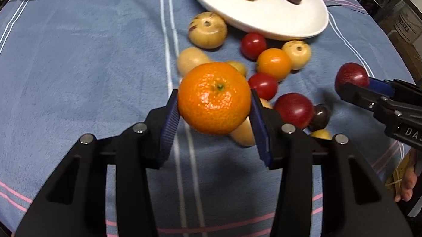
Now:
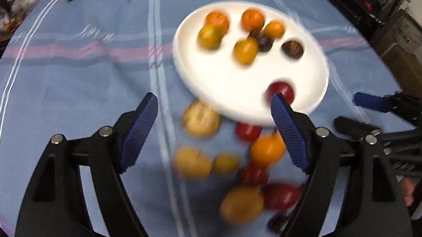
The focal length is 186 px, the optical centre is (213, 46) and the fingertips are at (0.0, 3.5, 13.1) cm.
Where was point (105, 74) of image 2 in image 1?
out of view
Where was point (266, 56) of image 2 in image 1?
out of view
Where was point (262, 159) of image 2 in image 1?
[270, 66]
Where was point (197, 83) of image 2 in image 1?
[206, 1]
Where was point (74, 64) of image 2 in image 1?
out of view
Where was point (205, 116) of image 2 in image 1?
[214, 22]
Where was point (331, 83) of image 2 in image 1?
[330, 25]
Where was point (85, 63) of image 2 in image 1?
out of view
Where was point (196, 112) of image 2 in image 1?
[204, 19]
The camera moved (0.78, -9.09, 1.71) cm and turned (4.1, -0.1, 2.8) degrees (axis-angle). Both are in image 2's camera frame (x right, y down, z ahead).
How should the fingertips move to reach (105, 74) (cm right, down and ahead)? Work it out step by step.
Match in image 1: out of view, so can't triangulate
Depth ≈ 23.2 cm
Right of the camera ≈ -15.5 cm
Down from the camera ≈ 4.0 cm
From the fingertips = (right, down, depth) - fingertips = (-15.5, 4.0, 23.2) - (0.0, 3.5, 13.1) = (-15.5, 0.5, 10.1) cm
If I closed now, would that point be between the fingertips? no
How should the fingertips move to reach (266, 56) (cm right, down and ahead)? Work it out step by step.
Match in image 1: out of view, so can't triangulate
Depth ≈ 30.8 cm
Right of the camera ≈ 9.0 cm
Down from the camera ≈ 1.8 cm
From the fingertips = (right, down, depth) - fingertips = (9.0, 1.8, 30.8) - (0.0, 3.5, 13.1) = (9.0, -1.7, 17.7) cm
If I closed now, would that point be between the fingertips? no
